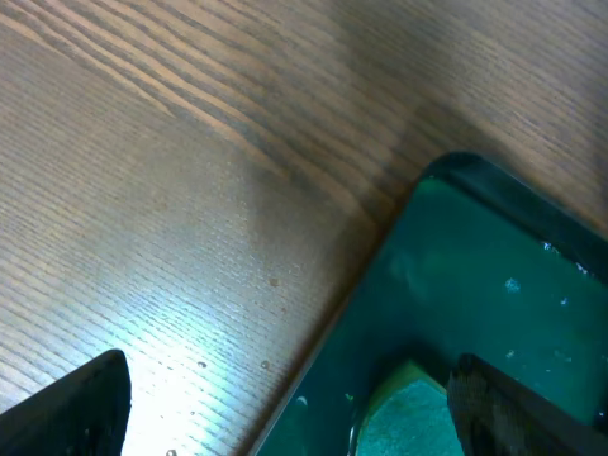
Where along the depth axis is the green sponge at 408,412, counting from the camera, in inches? 8.6 in.
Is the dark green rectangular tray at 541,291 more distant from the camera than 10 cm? Yes.
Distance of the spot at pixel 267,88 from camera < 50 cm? Yes.
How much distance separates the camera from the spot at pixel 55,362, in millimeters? 226 mm.
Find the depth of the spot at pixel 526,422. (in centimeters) 6.8 cm.
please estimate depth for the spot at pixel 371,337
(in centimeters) 24.5 cm.
